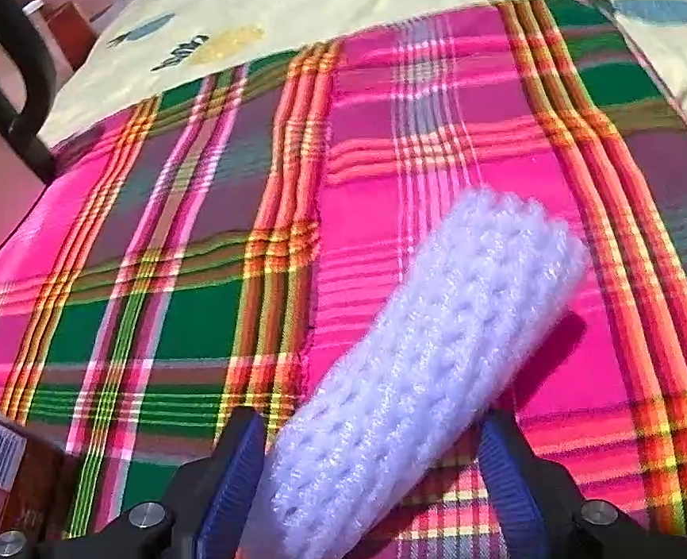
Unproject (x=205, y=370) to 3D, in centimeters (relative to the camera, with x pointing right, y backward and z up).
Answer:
(-5.0, -16.9, -3.2)

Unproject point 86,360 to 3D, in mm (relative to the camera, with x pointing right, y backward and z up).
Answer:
(-114, -194, -35)

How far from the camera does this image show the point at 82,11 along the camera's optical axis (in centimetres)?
110.2

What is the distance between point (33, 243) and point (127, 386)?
173 mm

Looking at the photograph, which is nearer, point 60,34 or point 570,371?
point 570,371

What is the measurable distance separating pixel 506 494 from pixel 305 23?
591 millimetres

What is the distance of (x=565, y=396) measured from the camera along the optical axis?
122 millimetres

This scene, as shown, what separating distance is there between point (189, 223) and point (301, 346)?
10.1 cm

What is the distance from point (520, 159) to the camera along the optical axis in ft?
0.59

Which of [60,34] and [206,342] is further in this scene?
[60,34]

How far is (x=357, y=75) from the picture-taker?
0.25m

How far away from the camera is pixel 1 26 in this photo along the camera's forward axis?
23.3 centimetres

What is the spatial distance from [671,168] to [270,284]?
0.16 meters

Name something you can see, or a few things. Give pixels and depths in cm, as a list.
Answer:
- white foam sleeve (418, 383): 10.9 cm

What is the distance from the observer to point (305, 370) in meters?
0.15

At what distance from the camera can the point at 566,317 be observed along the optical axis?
0.14 m

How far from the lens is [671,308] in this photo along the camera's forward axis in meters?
0.12
